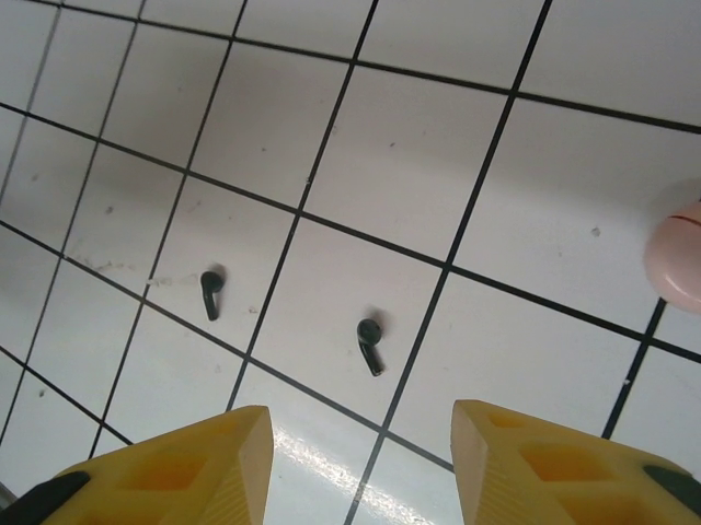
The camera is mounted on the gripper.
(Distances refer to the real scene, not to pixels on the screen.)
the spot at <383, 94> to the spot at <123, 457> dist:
24.1 cm
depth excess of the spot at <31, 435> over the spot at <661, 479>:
29.4 cm
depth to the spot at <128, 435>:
31.4 cm
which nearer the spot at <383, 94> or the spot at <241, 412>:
the spot at <241, 412>
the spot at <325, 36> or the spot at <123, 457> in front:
the spot at <123, 457>
